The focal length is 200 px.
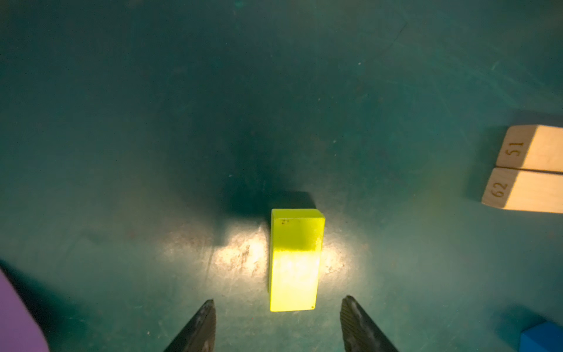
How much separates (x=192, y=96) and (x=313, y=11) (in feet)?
0.235

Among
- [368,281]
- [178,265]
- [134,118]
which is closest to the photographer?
[134,118]

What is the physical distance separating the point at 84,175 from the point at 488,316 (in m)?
0.320

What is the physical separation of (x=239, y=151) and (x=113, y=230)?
81 millimetres

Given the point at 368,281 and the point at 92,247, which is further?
the point at 368,281

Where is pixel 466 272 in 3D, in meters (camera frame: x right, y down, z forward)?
(0.152, 0.059, 0.159)

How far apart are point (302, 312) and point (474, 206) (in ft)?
0.472

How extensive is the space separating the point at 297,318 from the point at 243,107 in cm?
13.9

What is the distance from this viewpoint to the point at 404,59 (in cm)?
10.9

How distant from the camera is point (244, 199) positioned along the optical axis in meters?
0.117

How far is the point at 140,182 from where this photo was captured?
4.18 inches

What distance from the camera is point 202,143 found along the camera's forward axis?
0.106m

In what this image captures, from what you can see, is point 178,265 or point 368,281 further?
point 368,281

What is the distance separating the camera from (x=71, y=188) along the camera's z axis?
102mm

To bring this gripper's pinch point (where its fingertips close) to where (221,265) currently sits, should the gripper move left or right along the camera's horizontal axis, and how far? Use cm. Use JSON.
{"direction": "left", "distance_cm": 3.5}

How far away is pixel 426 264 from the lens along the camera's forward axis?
0.494ft

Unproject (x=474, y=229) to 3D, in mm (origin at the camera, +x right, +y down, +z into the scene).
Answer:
(148, 24, 148)

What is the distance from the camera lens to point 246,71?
100mm

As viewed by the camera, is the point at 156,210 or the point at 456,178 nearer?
the point at 156,210

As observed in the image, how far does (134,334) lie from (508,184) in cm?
26.2

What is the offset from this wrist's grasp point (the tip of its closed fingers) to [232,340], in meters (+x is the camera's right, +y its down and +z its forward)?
(-0.032, 0.047, 0.049)

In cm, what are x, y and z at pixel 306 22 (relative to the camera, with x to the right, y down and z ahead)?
(1.4, -8.0, 9.8)

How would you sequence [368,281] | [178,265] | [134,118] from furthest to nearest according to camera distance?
[368,281] > [178,265] > [134,118]

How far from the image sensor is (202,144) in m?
0.106

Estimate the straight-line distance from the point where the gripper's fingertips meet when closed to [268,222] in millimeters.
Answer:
45

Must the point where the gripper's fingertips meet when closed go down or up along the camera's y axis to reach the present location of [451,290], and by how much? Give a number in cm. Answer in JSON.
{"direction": "down", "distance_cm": 2.3}

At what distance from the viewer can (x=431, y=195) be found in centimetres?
13.5
